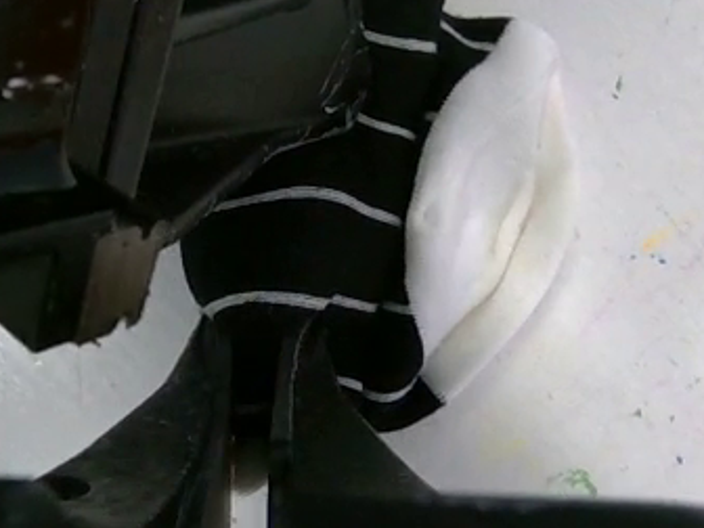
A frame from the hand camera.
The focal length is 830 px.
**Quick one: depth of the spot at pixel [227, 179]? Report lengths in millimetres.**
The spot at pixel [227, 179] sits about 104 millimetres away.

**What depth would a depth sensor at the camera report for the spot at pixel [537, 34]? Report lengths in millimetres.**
It's 151 millimetres away.

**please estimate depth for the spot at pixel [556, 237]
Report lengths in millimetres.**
It's roughly 162 millimetres from the lens.

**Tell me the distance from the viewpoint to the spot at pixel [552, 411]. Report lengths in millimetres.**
I'd estimate 171 millimetres.

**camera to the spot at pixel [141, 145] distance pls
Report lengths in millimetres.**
Close to 72 millimetres.

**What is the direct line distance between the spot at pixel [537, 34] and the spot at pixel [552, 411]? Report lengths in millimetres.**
I get 75 millimetres.

